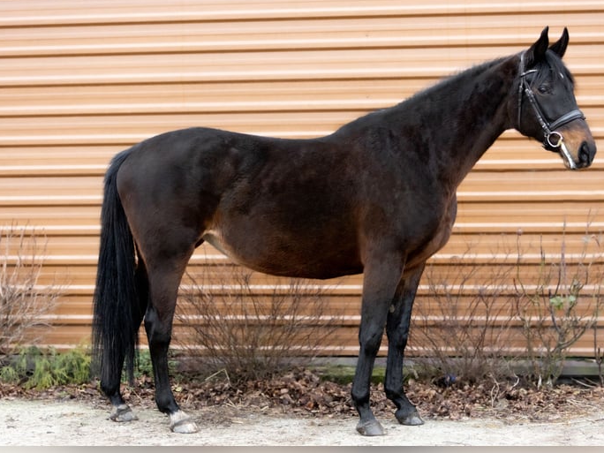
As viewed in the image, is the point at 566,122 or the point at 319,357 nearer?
the point at 566,122

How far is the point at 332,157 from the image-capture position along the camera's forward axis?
4.71m

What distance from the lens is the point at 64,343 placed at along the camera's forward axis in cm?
624

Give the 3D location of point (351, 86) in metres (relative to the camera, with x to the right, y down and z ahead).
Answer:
(0.43, -1.22, 6.04)

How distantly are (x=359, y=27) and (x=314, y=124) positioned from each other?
0.93 meters

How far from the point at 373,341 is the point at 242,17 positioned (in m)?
3.17

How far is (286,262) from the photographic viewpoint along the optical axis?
15.7ft

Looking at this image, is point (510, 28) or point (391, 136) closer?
point (391, 136)

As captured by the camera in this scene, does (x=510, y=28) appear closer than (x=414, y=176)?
No

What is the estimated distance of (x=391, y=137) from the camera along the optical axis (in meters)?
4.69

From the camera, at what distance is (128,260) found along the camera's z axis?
485cm

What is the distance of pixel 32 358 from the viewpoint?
598cm

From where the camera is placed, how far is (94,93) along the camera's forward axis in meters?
6.21

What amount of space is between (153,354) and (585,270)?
11.8 ft

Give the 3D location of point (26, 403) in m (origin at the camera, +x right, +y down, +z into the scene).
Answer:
(-2.14, 1.38, 5.46)

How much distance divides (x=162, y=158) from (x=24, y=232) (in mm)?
2186

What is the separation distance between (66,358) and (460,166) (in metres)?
3.67

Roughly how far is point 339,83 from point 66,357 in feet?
10.9

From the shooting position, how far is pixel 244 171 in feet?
15.5

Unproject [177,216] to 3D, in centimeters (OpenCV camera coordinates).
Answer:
(-84, -7, 466)

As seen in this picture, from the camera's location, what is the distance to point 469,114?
4.67 metres
